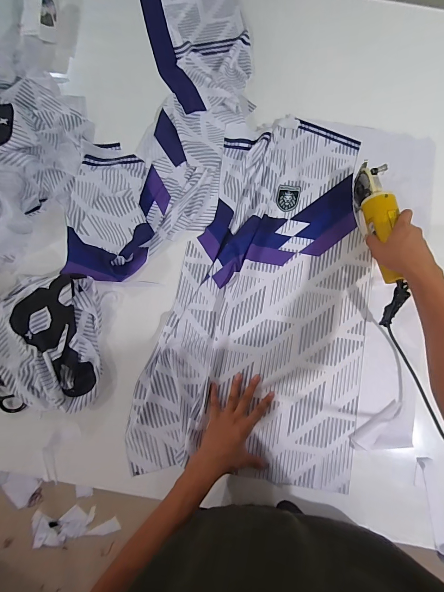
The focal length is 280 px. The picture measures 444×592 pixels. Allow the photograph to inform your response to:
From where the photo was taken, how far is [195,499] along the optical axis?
436 mm

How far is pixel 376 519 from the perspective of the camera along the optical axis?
0.549 metres

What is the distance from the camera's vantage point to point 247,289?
23.17 inches

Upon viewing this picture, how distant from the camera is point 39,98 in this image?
662 millimetres

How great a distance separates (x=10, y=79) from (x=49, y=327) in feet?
1.902

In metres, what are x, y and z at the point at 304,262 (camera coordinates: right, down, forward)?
(0.179, -0.073, 0.597)

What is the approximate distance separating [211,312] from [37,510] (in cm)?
153.0

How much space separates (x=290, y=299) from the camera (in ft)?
1.931

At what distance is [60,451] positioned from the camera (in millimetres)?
558

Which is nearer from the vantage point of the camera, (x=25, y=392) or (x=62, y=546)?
(x=25, y=392)

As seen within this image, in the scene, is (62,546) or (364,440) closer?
(364,440)

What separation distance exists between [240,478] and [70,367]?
38.9 cm

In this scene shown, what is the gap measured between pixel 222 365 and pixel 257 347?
8.0 cm

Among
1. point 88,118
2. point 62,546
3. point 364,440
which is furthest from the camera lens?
point 62,546

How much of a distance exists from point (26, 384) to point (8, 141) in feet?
1.534

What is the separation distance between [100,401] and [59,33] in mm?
878

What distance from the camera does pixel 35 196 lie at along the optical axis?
0.613 metres

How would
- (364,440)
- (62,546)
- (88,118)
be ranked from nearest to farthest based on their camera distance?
(364,440) → (88,118) → (62,546)

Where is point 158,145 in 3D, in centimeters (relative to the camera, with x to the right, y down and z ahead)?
(-14.3, -34.4, 63.6)

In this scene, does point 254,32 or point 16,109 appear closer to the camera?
point 16,109

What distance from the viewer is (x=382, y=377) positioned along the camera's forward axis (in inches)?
22.33

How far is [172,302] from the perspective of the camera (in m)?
0.589

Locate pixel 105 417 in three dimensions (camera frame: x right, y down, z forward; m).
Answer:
(-0.225, 0.235, 0.559)
